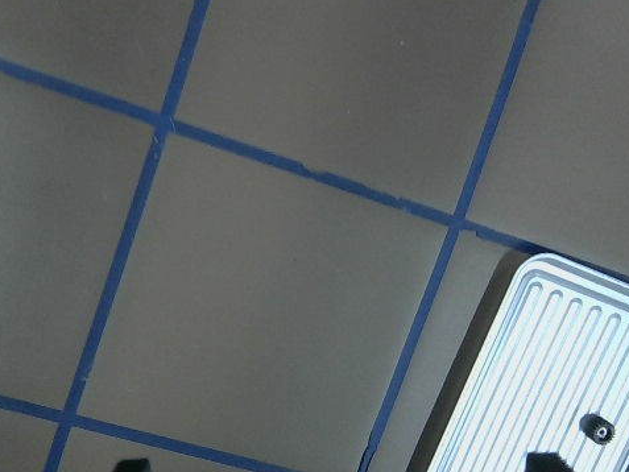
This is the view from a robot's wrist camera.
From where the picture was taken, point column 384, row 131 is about 18.5 inches away.
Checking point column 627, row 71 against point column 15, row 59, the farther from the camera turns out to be point column 627, row 71.
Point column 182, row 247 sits 18.0 inches from the camera.
